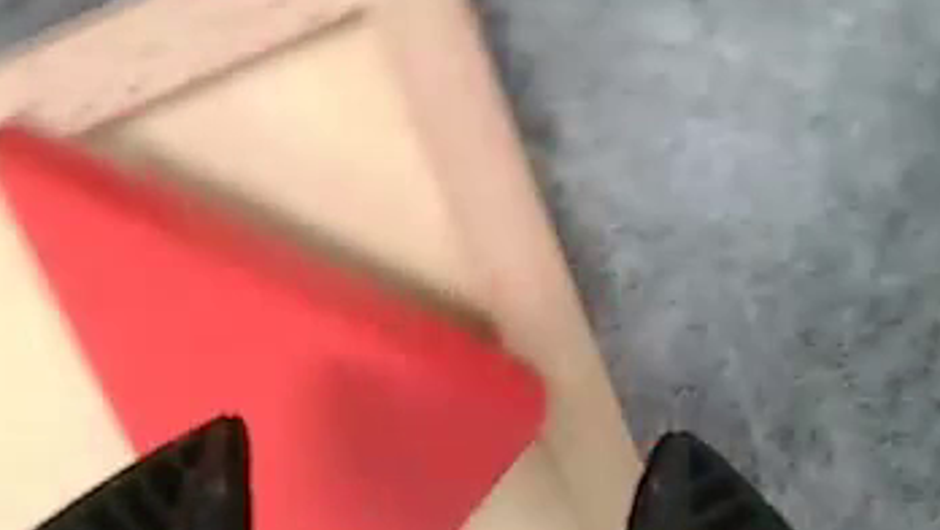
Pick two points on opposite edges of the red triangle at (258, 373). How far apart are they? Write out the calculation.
Physical size ≈ 4.0 cm
Endpoints: (129, 440), (408, 296)
Size in the image = √((408 - 129)² + (440 - 296)²) = 314 px
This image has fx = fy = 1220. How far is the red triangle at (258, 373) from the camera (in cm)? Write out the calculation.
Depth = focal length · physical size / size in the image = 1220 · 4.0 / 314 = 15.5 cm
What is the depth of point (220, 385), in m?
0.153
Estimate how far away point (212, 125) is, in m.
0.149
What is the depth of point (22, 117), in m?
0.145
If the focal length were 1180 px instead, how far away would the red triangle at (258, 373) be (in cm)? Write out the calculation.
Depth = focal length · physical size / size in the image = 1180 · 4.0 / 314 = 15.0 cm
